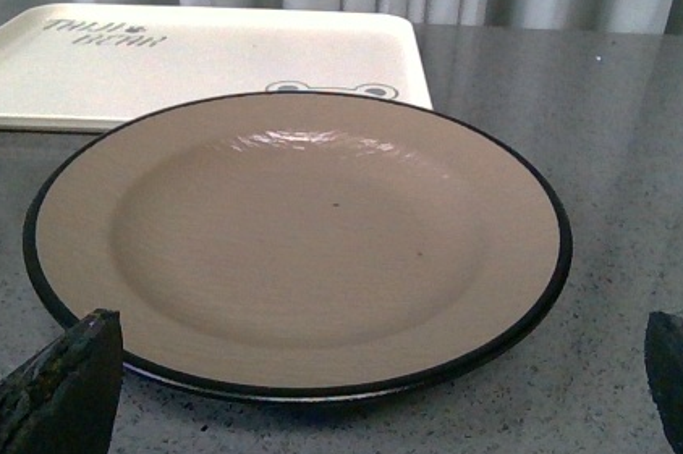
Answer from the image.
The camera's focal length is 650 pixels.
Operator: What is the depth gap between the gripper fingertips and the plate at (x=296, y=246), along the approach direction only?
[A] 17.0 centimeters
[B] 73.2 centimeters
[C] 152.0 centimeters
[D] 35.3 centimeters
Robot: [A]
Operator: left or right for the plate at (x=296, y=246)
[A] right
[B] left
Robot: [B]
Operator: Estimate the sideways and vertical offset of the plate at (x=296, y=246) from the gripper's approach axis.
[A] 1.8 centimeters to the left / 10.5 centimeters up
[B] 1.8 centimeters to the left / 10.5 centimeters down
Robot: [B]
